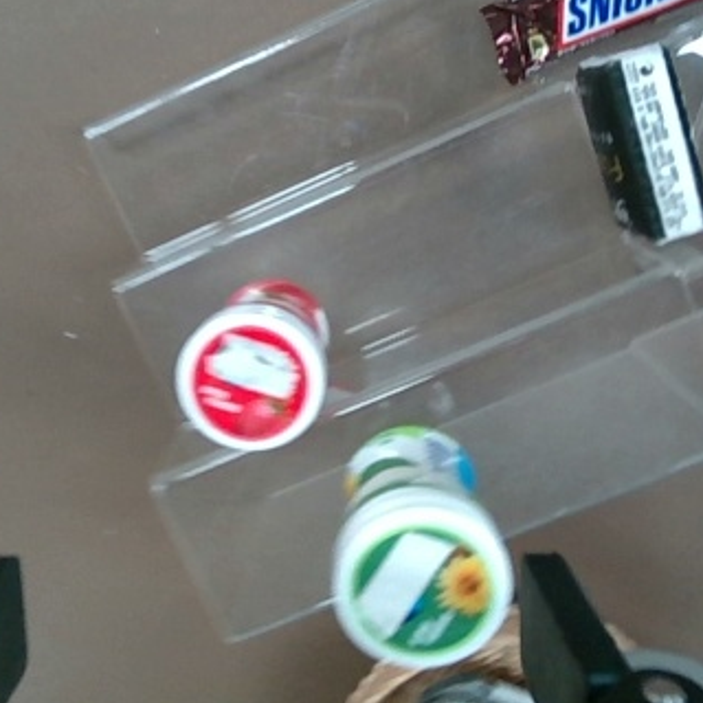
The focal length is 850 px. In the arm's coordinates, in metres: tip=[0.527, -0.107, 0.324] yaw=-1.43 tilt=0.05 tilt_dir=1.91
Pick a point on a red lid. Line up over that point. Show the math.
Red lid: at (251, 367)
Where the gripper would land: (327, 349)
Error right in the picture ≈ -0.028 m
Error up in the picture ≈ -0.005 m
Picture right, in the arm's axes = (cos(yaw), sin(yaw)) = (cos(-1.43), sin(-1.43)) = (0.140, -0.990)
Picture up, in the arm's axes = (-sin(yaw), cos(yaw)) = (0.990, 0.140)
Move = error right * picture right + error up * picture up = -0.028 * (0.140, -0.990) + (-0.005) * (0.990, 0.140) = (-0.009, 0.027) m
Target = tip + move = (0.527, -0.107) + (-0.009, 0.027) = (0.518, -0.080) m
Distance to move = sqrt((-0.009)^2 + 0.027^2) = 0.028 m
Lined up to begin with (within 0.02 m)? 0.028 >= 0.02, so no
